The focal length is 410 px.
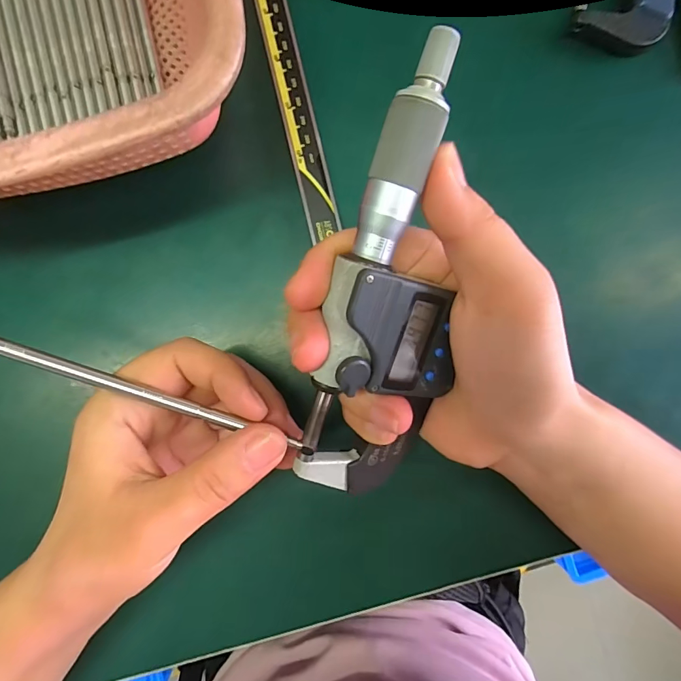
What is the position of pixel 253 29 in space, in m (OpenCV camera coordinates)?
(-0.045, -0.163, 0.214)

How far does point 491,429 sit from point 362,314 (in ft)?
0.207

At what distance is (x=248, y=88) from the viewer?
0.730 feet

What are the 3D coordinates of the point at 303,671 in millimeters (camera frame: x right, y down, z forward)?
(-23, 207, 255)

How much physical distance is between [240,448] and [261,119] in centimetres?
18.6

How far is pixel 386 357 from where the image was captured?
0.455 feet

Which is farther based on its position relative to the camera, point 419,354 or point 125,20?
point 125,20

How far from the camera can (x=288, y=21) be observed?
210mm

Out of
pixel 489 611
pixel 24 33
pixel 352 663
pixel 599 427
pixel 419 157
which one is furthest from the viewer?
pixel 489 611

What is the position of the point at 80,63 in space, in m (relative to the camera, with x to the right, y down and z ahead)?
(-0.127, -0.135, 0.199)

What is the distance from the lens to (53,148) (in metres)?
0.139

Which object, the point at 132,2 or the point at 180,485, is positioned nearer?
the point at 180,485

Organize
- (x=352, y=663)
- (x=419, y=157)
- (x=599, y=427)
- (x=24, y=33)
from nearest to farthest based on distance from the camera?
(x=419, y=157) → (x=599, y=427) → (x=24, y=33) → (x=352, y=663)

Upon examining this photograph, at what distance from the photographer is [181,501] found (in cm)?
13.5

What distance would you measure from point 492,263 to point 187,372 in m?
0.116

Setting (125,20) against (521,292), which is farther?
(125,20)

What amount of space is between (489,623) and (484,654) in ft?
0.092

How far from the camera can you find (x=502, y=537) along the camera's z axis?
0.705 ft

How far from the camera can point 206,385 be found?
0.155 meters

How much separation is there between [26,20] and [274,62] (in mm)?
121

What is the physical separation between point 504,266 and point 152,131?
4.98 inches

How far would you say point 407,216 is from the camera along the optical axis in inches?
5.14

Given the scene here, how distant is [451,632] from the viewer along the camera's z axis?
0.976ft
